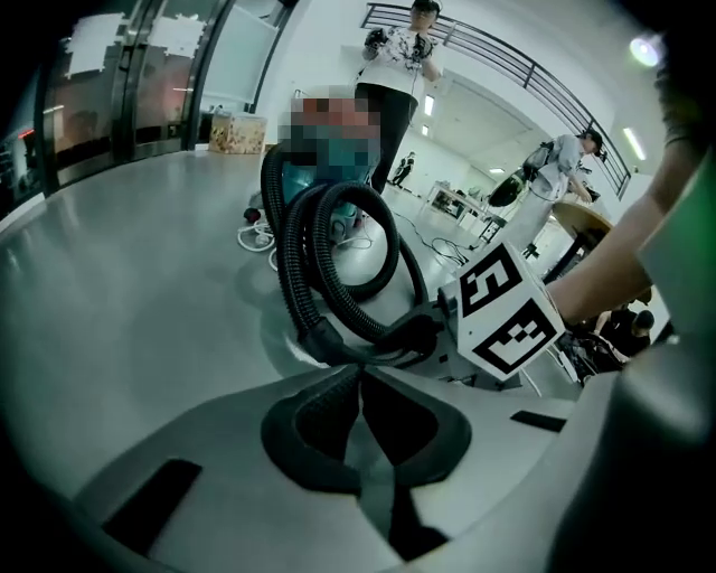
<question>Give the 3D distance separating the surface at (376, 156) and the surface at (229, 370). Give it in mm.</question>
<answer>Approximately 635mm</answer>
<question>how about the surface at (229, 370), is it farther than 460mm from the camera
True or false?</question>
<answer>False</answer>
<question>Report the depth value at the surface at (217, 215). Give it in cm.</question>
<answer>Approximately 48cm</answer>
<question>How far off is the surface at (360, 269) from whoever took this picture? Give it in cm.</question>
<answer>Approximately 53cm</answer>
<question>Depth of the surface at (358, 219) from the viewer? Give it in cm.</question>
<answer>Approximately 74cm</answer>
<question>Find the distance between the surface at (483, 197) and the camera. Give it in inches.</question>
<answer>Approximately 98in</answer>
